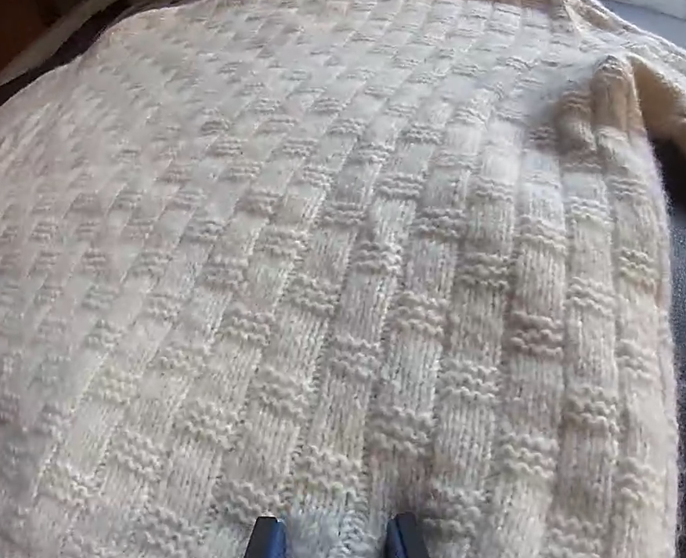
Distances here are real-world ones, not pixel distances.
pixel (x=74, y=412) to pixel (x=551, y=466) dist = 14.8 centimeters
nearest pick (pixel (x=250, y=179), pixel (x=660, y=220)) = pixel (x=660, y=220)
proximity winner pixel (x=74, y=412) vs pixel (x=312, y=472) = pixel (x=312, y=472)
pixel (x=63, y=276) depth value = 18.3 centimeters
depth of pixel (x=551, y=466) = 10.6 centimeters
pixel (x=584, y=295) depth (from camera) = 13.2 centimeters
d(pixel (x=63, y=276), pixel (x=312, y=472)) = 14.1 centimeters
